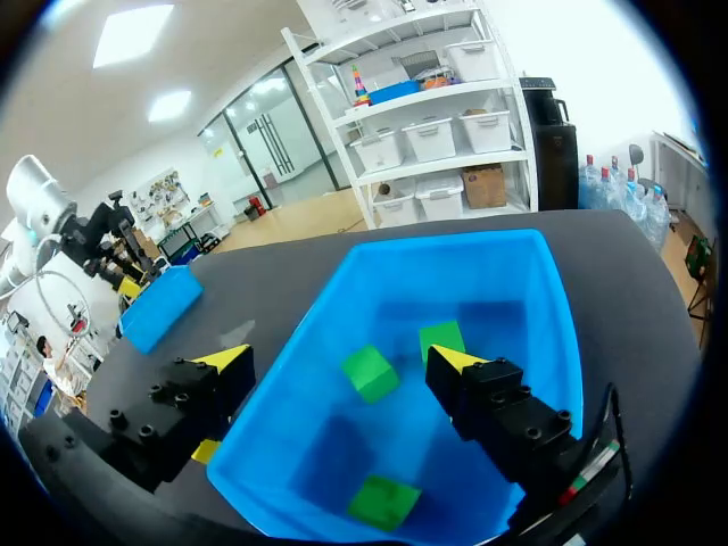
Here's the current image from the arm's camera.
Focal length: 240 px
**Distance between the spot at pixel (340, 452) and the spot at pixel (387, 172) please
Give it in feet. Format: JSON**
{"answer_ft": 4.6}

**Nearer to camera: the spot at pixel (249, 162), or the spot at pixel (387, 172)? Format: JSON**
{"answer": "spot at pixel (387, 172)"}

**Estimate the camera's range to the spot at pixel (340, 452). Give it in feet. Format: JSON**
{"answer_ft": 0.5}

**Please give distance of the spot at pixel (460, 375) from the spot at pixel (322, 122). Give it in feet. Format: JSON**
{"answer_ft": 11.4}

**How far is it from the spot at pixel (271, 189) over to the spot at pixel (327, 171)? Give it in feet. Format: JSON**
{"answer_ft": 3.8}

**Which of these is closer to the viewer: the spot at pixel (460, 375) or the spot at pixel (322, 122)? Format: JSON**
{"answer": "spot at pixel (460, 375)"}

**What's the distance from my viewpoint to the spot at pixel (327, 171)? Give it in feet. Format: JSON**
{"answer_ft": 10.9}

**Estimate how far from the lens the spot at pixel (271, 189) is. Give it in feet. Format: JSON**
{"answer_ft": 12.8}

